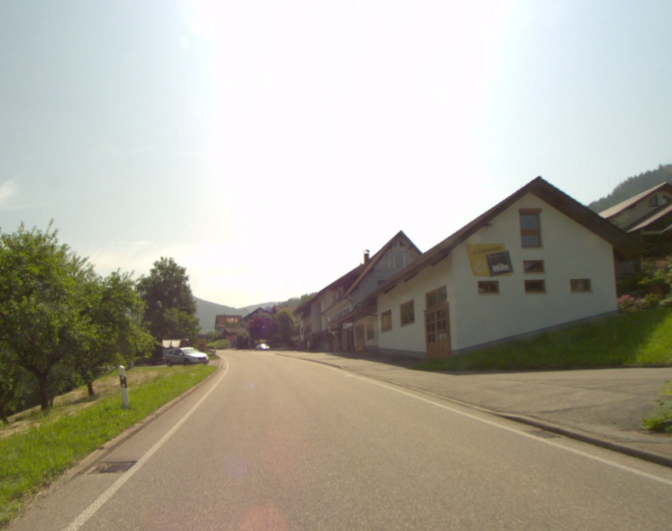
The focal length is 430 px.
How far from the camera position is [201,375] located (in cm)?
1936

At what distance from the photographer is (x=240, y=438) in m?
7.07

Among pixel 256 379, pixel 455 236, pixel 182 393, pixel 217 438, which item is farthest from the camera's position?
pixel 455 236

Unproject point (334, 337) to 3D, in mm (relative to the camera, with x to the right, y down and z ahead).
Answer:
(-424, 9509, 56858)

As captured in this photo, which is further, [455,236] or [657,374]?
[455,236]

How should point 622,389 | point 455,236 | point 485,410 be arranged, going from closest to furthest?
point 485,410 → point 622,389 → point 455,236

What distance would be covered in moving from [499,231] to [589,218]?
4.42m

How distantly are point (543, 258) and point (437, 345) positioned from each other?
668cm

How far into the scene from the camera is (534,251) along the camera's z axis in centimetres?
2472

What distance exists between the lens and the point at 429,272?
86.8 feet

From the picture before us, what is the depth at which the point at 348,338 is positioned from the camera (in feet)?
163

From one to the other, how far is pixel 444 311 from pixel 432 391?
14.3 meters

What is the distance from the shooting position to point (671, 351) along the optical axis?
15.3m

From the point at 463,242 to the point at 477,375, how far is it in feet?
26.5

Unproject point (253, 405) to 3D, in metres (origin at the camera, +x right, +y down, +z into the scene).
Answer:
(-2.20, 3.72, 10.87)

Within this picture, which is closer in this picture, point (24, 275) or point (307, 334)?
point (24, 275)

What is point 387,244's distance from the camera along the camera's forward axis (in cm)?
5156

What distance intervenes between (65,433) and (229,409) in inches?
178

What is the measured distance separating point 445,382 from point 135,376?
22.2 m

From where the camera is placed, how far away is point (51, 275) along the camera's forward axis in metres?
10.5

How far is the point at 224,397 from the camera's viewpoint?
12.7 m

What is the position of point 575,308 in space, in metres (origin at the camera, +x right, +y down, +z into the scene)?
(11.90, 2.46, 24.46)

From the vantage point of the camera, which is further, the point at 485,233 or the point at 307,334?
the point at 307,334
